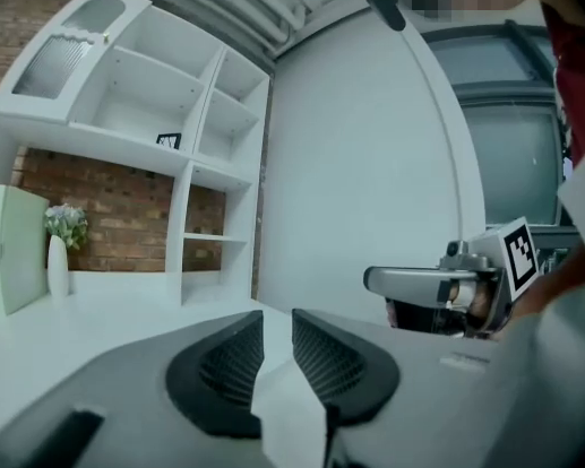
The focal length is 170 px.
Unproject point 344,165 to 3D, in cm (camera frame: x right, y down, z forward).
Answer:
(26.2, -33.6, 80.5)

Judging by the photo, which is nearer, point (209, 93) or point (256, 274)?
point (209, 93)

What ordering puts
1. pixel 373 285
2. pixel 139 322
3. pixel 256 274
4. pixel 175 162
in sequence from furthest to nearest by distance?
1. pixel 256 274
2. pixel 175 162
3. pixel 139 322
4. pixel 373 285

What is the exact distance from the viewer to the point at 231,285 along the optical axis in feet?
2.40

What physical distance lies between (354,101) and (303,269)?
959 millimetres

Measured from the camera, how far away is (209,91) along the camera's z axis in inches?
19.56

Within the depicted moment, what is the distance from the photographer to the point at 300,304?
0.90 m

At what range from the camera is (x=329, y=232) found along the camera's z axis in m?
0.83

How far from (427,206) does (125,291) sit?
121.0cm

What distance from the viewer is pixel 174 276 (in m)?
0.48

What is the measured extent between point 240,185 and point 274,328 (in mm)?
582

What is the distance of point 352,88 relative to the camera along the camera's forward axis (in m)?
0.77

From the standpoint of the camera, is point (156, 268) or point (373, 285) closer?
point (373, 285)

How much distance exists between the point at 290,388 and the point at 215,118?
3.343ft

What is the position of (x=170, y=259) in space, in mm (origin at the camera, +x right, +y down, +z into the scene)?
(-444, 96, 529)

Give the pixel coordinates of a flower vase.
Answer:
(59, 266)

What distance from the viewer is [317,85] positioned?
0.92 meters

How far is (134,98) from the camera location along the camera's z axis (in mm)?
422
